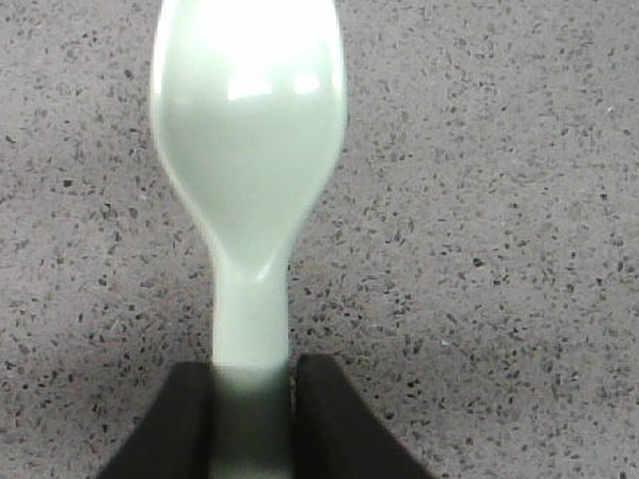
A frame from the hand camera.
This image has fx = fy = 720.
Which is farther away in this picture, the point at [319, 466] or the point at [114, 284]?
point at [114, 284]
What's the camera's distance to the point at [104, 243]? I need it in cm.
24.5
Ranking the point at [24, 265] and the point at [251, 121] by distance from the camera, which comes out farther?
point at [24, 265]
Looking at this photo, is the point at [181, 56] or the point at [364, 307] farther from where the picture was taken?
point at [364, 307]
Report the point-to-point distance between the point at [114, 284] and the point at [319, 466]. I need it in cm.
16.4
